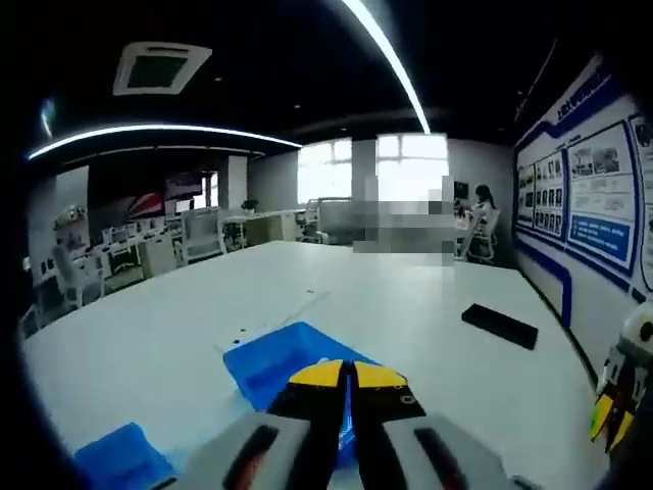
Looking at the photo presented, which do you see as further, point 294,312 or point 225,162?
point 225,162

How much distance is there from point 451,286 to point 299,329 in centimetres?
43.8

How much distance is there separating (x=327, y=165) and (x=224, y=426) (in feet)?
17.703

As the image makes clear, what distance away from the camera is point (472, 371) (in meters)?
0.236

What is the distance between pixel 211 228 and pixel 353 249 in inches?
70.05

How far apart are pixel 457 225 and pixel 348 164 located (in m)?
3.407

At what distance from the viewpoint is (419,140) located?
3.893 metres

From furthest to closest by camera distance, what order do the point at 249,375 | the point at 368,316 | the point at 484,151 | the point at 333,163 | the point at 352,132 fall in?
the point at 333,163
the point at 352,132
the point at 484,151
the point at 368,316
the point at 249,375

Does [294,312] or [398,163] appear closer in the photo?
[294,312]

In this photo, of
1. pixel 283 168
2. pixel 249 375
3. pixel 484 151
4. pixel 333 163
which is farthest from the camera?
pixel 283 168

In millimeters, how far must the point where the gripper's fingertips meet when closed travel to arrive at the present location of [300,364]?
178

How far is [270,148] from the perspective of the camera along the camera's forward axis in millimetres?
5043

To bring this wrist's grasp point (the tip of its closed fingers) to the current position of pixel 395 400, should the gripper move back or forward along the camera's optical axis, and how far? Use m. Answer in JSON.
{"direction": "back", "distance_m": 0.056}

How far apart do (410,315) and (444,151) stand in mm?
4671

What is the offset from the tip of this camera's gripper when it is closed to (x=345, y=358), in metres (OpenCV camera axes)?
(0.006, 0.059, 0.111)

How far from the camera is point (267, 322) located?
377mm

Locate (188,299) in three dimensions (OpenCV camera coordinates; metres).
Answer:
(-0.391, 0.088, 0.439)

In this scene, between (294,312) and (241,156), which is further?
(241,156)

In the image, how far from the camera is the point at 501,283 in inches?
21.16

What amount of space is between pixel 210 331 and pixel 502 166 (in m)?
5.143

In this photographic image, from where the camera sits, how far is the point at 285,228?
12.814 feet

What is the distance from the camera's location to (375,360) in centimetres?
28.2

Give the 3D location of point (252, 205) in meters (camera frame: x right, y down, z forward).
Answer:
(-1.930, -1.279, 4.226)

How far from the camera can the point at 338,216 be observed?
6.910ft

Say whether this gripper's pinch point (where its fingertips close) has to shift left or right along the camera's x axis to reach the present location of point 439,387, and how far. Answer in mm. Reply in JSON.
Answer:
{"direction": "right", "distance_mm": 126}

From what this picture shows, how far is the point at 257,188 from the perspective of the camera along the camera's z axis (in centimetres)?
571.3

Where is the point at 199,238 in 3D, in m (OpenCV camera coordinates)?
(-1.474, -0.276, 1.857)
